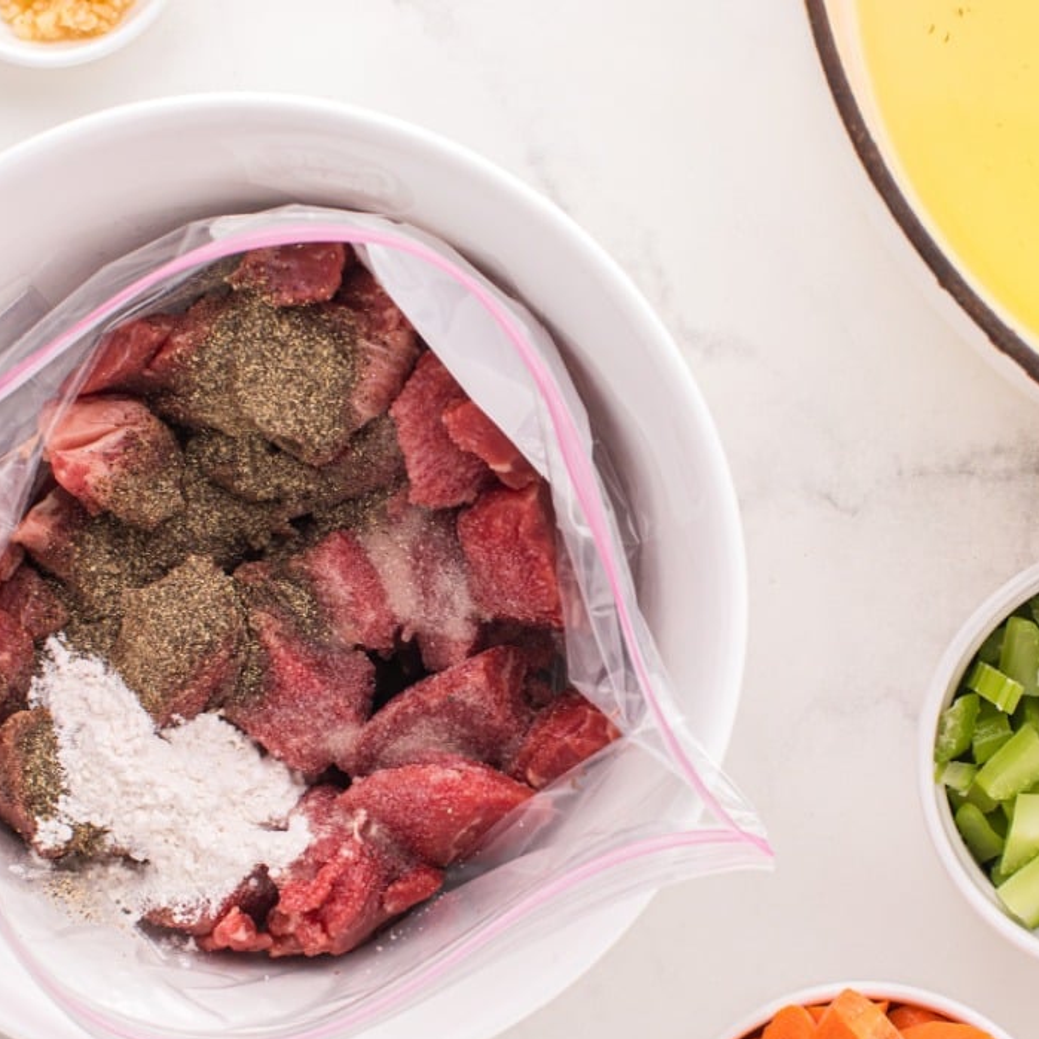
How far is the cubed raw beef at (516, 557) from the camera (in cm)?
74.0
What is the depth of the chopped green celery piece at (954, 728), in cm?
82.4
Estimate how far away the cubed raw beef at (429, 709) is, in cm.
74.7
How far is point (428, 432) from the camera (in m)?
0.739
